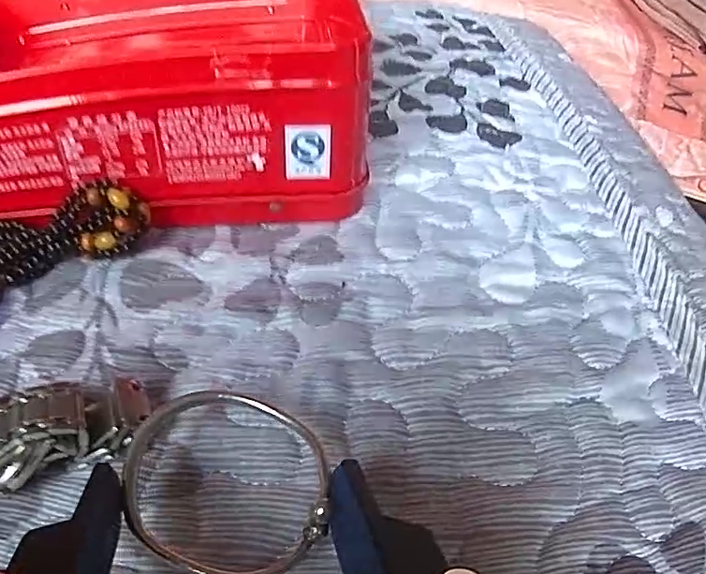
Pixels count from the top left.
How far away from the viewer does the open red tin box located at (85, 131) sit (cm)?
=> 16.9 centimeters
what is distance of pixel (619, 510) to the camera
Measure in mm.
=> 136 millimeters
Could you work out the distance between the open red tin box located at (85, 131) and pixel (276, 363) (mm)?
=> 98 millimeters
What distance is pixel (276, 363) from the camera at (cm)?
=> 16.2 centimeters
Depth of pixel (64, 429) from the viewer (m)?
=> 0.123 meters
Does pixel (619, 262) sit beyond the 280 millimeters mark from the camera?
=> no
